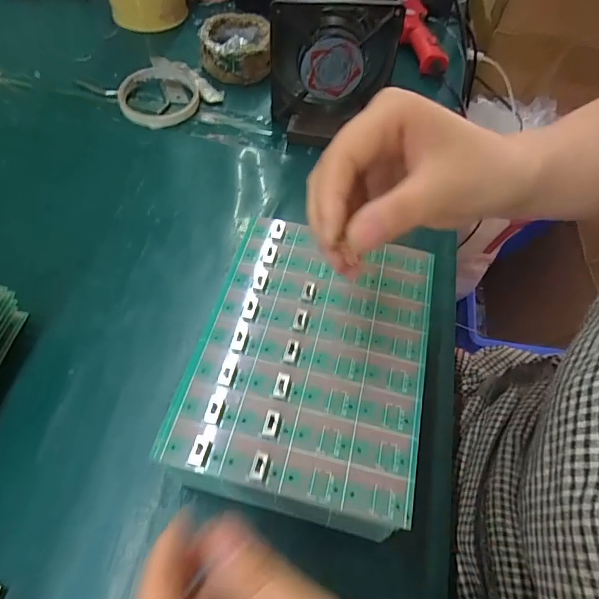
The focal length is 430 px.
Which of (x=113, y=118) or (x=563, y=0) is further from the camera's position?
(x=563, y=0)

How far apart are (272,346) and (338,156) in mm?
114

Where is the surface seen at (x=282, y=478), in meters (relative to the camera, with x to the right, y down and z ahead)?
(-0.008, 0.086, 0.210)

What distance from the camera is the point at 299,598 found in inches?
6.14

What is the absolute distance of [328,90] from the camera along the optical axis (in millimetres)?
440

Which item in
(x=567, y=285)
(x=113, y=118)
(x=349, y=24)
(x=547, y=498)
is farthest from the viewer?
(x=567, y=285)

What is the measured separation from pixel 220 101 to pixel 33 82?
20.9 centimetres

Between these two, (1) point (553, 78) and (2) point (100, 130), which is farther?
(1) point (553, 78)

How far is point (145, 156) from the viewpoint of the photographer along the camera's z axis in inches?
16.81

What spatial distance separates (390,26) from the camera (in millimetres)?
393

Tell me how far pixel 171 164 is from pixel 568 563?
0.41 m

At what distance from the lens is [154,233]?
1.248 ft

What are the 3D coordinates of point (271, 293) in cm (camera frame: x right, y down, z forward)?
(-1.7, -0.4, 26.6)

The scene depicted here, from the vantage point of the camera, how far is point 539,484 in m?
0.21

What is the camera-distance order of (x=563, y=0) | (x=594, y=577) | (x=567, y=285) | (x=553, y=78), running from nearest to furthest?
1. (x=594, y=577)
2. (x=563, y=0)
3. (x=553, y=78)
4. (x=567, y=285)

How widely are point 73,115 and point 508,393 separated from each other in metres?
0.51

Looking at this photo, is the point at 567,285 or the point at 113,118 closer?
the point at 113,118

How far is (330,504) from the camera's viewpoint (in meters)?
0.20

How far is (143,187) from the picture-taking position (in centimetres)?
40.6

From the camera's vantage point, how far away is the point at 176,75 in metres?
0.50

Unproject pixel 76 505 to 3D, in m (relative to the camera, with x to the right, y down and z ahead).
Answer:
(-0.135, 0.125, 0.263)

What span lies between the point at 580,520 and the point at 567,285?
3.008ft

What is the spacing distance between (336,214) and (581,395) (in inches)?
5.51
